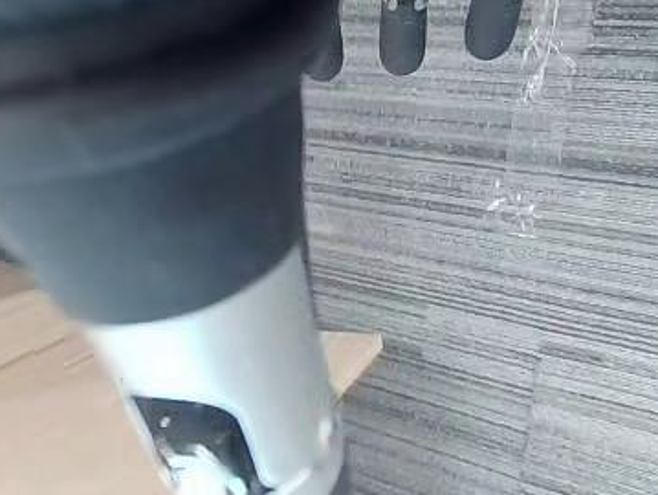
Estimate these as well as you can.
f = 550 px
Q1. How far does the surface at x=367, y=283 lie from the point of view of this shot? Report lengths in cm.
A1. It's 68.7 cm away.

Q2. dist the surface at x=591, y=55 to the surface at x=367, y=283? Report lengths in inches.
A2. My estimate is 13.9 in.

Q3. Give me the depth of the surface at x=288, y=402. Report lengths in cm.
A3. 6.5 cm.

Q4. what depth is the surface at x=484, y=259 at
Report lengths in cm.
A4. It's 61.7 cm away.

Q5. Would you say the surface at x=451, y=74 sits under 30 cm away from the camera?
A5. Nope.

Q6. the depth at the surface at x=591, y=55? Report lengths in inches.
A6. 20.7 in from the camera.

